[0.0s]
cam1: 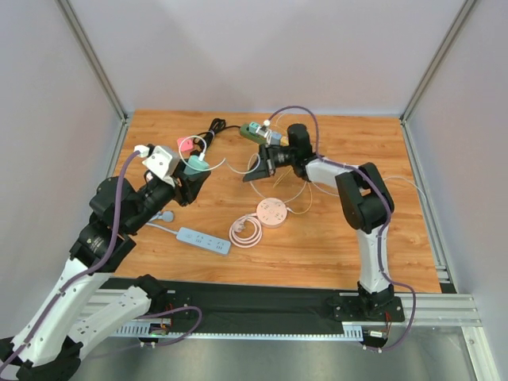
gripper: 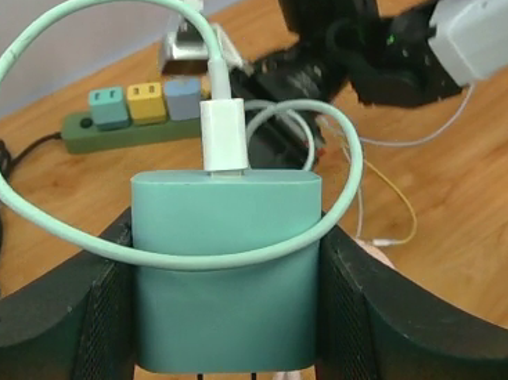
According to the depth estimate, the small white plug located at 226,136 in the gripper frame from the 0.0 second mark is 4.7 inches from the camera.
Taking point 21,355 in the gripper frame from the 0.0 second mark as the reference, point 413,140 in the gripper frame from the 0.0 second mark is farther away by 23.7 inches.
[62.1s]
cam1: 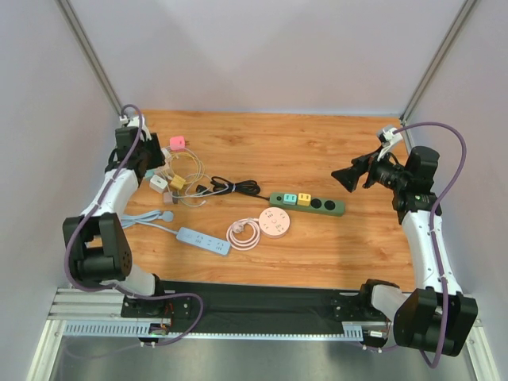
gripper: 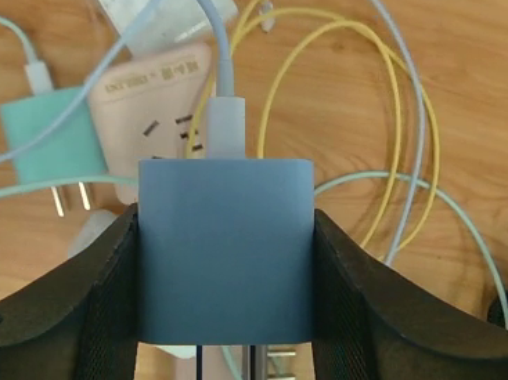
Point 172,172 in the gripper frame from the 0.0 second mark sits 4.9 inches from the camera.
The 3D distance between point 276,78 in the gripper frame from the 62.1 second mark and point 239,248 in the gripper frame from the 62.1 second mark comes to 7.0 inches.
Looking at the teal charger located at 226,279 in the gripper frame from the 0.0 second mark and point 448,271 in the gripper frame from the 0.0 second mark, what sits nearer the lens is the teal charger located at 226,279 in the gripper frame from the 0.0 second mark.
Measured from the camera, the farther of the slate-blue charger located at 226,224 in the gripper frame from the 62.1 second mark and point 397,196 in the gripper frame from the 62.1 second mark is point 397,196 in the gripper frame from the 62.1 second mark.
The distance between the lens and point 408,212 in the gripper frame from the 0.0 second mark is 23.6 inches.
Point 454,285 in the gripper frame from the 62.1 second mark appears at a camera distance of 12.1 inches.
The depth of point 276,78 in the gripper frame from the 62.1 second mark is 11.1 inches.
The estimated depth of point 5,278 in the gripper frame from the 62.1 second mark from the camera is 10.4 inches.
